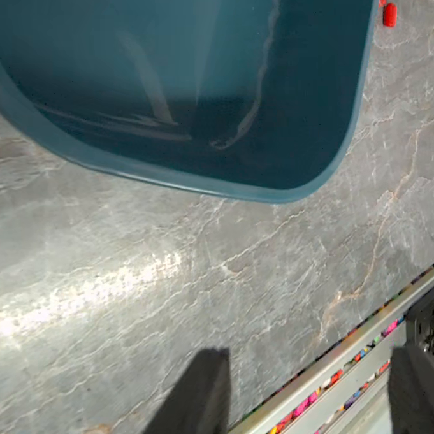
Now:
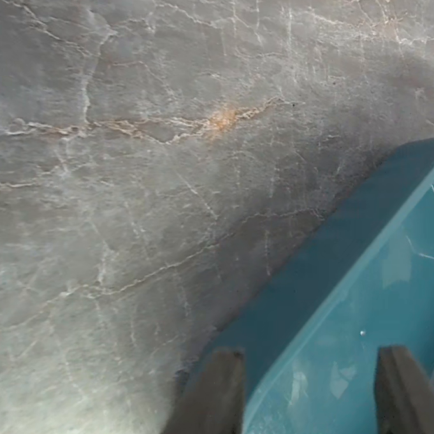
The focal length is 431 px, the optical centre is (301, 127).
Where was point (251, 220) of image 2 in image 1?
out of view
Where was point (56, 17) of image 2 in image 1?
out of view
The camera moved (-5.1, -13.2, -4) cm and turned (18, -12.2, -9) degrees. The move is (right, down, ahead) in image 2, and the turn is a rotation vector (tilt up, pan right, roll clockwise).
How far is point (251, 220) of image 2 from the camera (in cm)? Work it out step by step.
Same point in image 1: out of view, so can't triangulate
Estimated depth ≈ 21.7 cm
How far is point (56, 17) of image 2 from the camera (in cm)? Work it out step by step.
Same point in image 1: out of view, so can't triangulate
Estimated depth ≈ 17.2 cm
